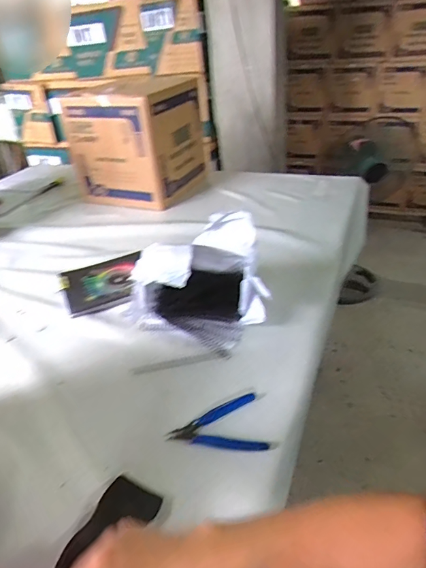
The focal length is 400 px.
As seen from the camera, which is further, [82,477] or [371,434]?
[371,434]

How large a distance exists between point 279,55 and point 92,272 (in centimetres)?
120.8

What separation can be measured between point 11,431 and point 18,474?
0.198 feet

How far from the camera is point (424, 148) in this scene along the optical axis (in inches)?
80.28

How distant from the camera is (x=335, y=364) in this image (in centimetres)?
160.6

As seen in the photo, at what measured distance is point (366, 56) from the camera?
6.181ft

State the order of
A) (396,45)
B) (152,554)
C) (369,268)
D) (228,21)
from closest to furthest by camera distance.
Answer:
(152,554)
(228,21)
(396,45)
(369,268)

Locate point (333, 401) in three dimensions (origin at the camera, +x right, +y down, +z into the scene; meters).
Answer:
(0.431, 0.419, 1.444)

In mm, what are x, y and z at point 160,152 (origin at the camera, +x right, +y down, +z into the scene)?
(-132, -329, 1012)

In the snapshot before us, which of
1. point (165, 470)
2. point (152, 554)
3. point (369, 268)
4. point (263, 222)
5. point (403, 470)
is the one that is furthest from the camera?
point (369, 268)

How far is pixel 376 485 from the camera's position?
122.9 cm

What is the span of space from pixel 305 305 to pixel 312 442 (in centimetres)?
76.6

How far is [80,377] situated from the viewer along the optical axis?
604mm

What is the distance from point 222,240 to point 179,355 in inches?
7.49

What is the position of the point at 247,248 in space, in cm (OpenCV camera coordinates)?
(5.3, -5.4, 62.3)

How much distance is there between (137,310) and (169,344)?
0.085 metres

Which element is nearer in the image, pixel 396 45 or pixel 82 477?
pixel 82 477

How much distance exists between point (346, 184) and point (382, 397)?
0.840 metres

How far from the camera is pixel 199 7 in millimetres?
1446

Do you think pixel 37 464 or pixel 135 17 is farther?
pixel 135 17

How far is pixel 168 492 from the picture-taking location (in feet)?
1.444

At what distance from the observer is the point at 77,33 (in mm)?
1695

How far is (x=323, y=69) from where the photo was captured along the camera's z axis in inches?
79.14
